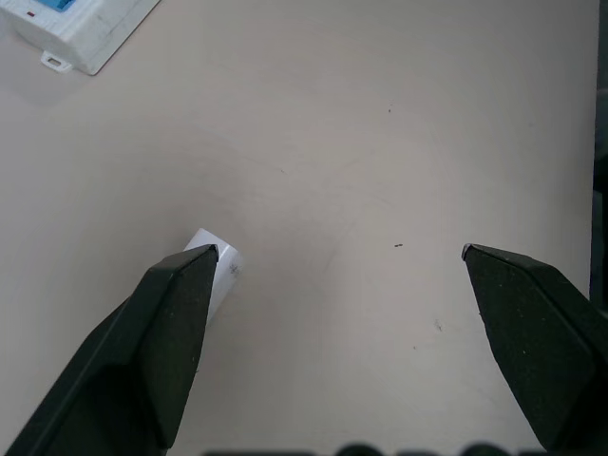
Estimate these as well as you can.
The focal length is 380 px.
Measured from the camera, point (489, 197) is 0.199 m away.
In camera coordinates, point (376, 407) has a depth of 0.174 m.
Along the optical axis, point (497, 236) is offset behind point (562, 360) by 0.129 m.
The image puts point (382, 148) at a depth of 0.209 m.
